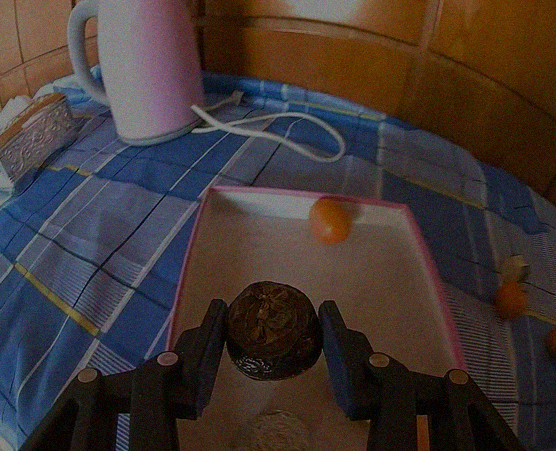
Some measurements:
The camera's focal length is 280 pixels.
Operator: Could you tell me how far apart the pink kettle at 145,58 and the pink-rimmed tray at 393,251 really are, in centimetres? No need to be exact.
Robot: 36 cm
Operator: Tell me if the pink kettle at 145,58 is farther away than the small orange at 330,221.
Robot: Yes
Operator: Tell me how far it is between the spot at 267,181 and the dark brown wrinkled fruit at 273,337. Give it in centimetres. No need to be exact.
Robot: 22 cm
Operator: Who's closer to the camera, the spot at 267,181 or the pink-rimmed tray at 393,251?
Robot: The pink-rimmed tray at 393,251
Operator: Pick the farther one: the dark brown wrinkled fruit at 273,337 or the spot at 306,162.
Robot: The spot at 306,162
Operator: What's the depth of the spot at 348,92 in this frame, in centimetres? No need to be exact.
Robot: 43 cm
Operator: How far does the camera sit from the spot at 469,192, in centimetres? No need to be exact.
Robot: 33 cm
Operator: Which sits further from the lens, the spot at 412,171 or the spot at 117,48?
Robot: The spot at 412,171
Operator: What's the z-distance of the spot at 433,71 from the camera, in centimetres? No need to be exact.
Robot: 35 cm
